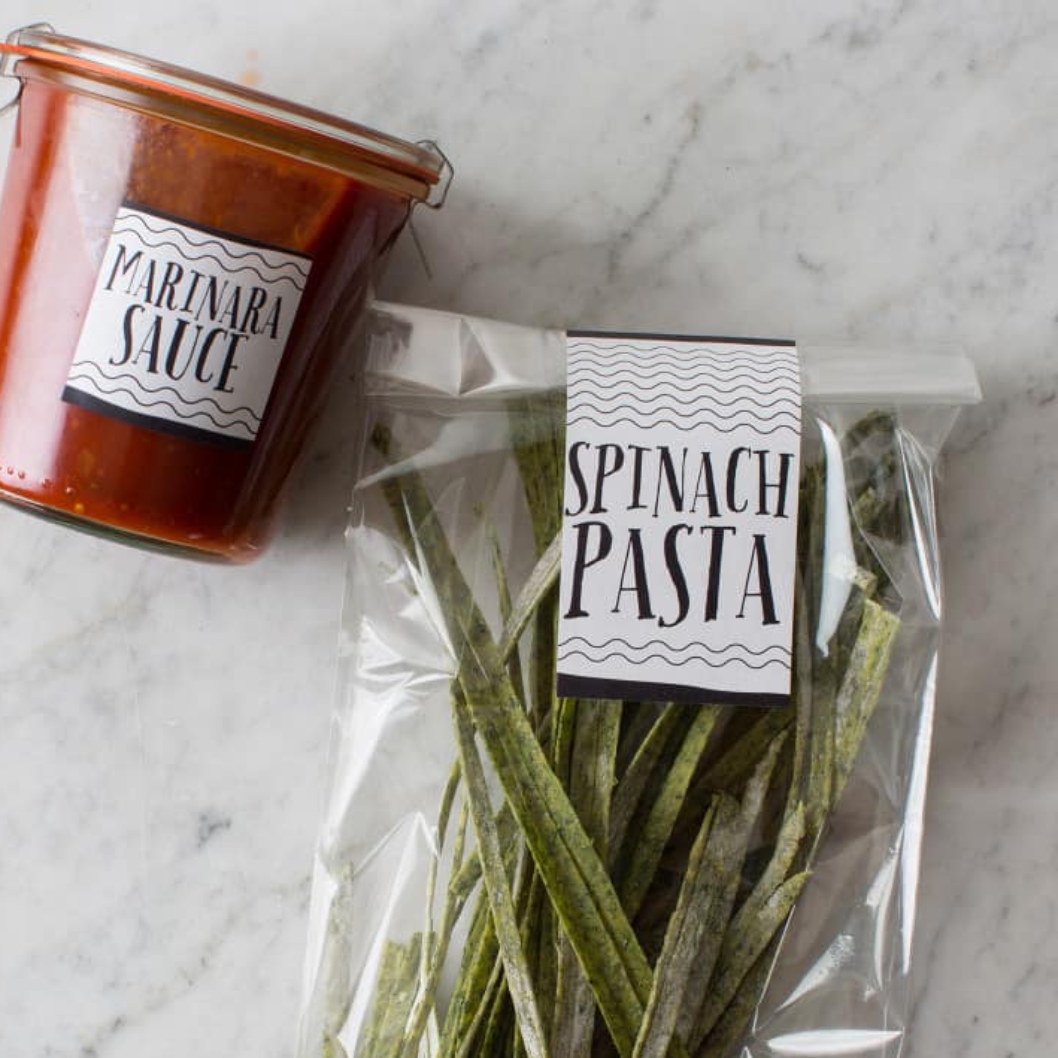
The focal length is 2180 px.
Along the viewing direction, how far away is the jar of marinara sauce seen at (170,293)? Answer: Approximately 52.5 cm.
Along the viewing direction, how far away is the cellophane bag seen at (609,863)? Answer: Approximately 53.8 cm.
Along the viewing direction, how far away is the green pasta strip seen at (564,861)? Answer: Approximately 53.1 cm.
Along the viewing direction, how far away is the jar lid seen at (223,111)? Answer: Approximately 51.7 cm.
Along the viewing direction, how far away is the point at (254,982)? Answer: Approximately 60.1 cm.
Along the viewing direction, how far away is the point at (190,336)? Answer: Approximately 52.7 cm.
